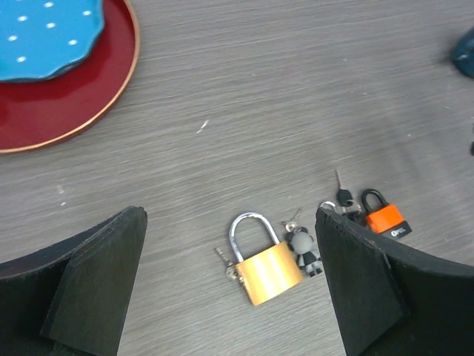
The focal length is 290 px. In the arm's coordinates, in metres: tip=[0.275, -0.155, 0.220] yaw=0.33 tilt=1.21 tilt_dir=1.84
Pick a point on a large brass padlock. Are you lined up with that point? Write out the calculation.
Large brass padlock: at (270, 269)
Where the gripper would land if lowered straight down: (205, 251)
Offset right in the image ≈ 0.071 m
Offset up in the image ≈ -0.021 m
Image right, in the arm's axes = (cos(yaw), sin(yaw)) = (cos(0.33), sin(0.33)) = (0.946, 0.324)
Image up, in the arm's axes = (-sin(yaw), cos(yaw)) = (-0.324, 0.946)
Move = offset right × image right + offset up × image up = 0.071 × (0.946, 0.324) + (-0.021) × (-0.324, 0.946) = (0.074, 0.003) m
Target = tip + move = (0.275, -0.155) + (0.074, 0.003) = (0.349, -0.152) m
Distance to move = √(0.074² + 0.003²) = 0.074 m
Lined up (within 0.02 m)? 0.074 ≥ 0.02, so no
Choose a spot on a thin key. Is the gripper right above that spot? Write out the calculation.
Thin key: at (226, 261)
Where the gripper would land if lowered straight down: (205, 251)
Offset right in the image ≈ 0.025 m
Offset up in the image ≈ -0.012 m
Image right, in the arm's axes = (cos(yaw), sin(yaw)) = (cos(0.33), sin(0.33)) = (0.946, 0.324)
Image up, in the arm's axes = (-sin(yaw), cos(yaw)) = (-0.324, 0.946)
Move = offset right × image right + offset up × image up = 0.025 × (0.946, 0.324) + (-0.012) × (-0.324, 0.946) = (0.028, -0.003) m
Target = tip + move = (0.275, -0.155) + (0.028, -0.003) = (0.303, -0.158) m
Distance to move = √(0.028² + (-0.003)²) = 0.028 m
Lined up (within 0.02 m)? 0.028 ≥ 0.02, so no
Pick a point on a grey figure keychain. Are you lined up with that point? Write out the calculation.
Grey figure keychain: at (305, 248)
Where the gripper would land if lowered straight down: (205, 251)
Offset right in the image ≈ 0.116 m
Offset up in the image ≈ 0.002 m
Image right, in the arm's axes = (cos(yaw), sin(yaw)) = (cos(0.33), sin(0.33)) = (0.946, 0.324)
Image up, in the arm's axes = (-sin(yaw), cos(yaw)) = (-0.324, 0.946)
Move = offset right × image right + offset up × image up = 0.116 × (0.946, 0.324) + 0.002 × (-0.324, 0.946) = (0.109, 0.039) m
Target = tip + move = (0.275, -0.155) + (0.109, 0.039) = (0.384, -0.116) m
Distance to move = √(0.109² + 0.039²) = 0.116 m
Lined up (within 0.02 m)? 0.116 ≥ 0.02, so no
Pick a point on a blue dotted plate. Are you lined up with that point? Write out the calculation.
Blue dotted plate: at (44, 38)
Where the gripper would land if lowered straight down: (205, 251)
Offset right in the image ≈ -0.217 m
Offset up in the image ≈ 0.267 m
Image right, in the arm's axes = (cos(yaw), sin(yaw)) = (cos(0.33), sin(0.33)) = (0.946, 0.324)
Image up, in the arm's axes = (-sin(yaw), cos(yaw)) = (-0.324, 0.946)
Move = offset right × image right + offset up × image up = -0.217 × (0.946, 0.324) + 0.267 × (-0.324, 0.946) = (-0.292, 0.182) m
Target = tip + move = (0.275, -0.155) + (-0.292, 0.182) = (-0.017, 0.027) m
Distance to move = √((-0.292)² + 0.182²) = 0.344 m
Lined up (within 0.02 m)? 0.344 ≥ 0.02, so no
